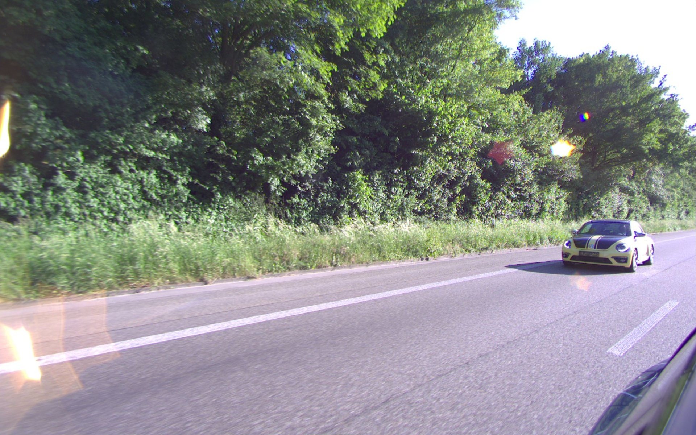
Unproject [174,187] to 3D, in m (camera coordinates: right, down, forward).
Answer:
(-5.00, -0.74, 10.63)

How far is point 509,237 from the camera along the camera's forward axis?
16831mm

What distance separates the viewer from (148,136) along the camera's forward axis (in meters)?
10.1

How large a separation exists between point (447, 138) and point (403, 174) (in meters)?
2.78

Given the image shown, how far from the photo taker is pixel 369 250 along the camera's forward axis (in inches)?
439

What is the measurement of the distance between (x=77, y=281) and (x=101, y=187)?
3.87 m

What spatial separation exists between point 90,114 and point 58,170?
1.72 metres

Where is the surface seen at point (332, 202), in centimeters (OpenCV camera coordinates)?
(-39, -41, 1372)

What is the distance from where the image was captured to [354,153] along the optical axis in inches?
584

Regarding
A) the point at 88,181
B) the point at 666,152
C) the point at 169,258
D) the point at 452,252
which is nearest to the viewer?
the point at 169,258

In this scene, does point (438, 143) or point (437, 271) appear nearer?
point (437, 271)

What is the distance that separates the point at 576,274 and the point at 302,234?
7.37 metres

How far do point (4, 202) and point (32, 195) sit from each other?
78 cm

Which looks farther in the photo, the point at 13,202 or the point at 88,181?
the point at 88,181

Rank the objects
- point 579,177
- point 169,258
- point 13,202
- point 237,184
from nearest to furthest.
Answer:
1. point 169,258
2. point 13,202
3. point 237,184
4. point 579,177

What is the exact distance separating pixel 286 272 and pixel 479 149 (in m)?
18.8

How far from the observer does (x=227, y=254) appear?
860cm

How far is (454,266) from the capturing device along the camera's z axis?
10.5 metres

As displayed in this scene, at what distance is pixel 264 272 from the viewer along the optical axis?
861 cm

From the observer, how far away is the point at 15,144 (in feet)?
27.7

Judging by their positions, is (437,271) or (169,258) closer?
(169,258)

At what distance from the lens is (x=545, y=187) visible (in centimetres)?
2623

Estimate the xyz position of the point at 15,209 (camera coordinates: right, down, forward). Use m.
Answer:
(-7.63, -0.09, 8.39)
